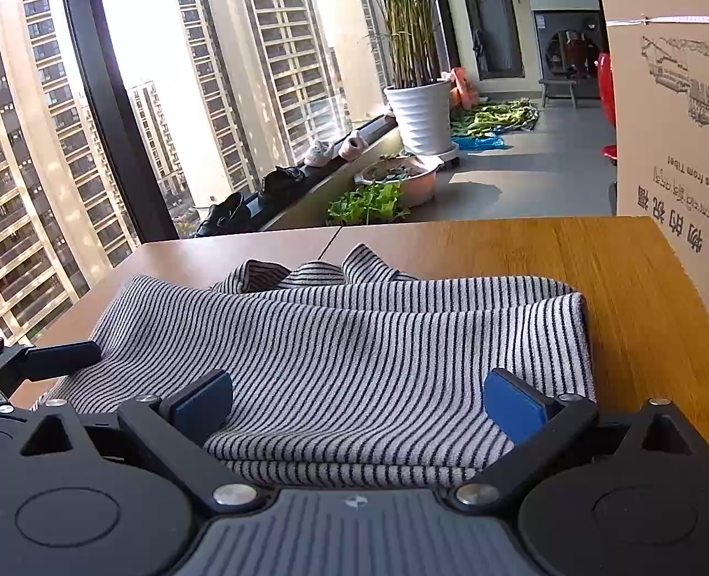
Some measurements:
I'd like the distance from the camera to pixel column 363, row 475. Use centimeters.
11.5 centimeters

Give me the depth of pixel column 380, row 149. Use centimeters.
184.2 centimeters

How far away from the viewer does pixel column 287, row 437 sit (centimeters)?
12.9 centimeters

Range to pixel column 209, row 331 (centimeters)?
20.8 centimeters

For this image, is pixel column 319, row 272 less than 10 centimeters away from the camera? (yes/no)
no

From the camera, how far is pixel column 556, row 161 (centimeters)?
173.6 centimeters

Find the depth of pixel column 420, row 474. Use centimeters.
11.0 centimeters

How long would a straight line from pixel column 287, row 437 to pixel column 209, row 331 be (centimeters)?
10.0 centimeters

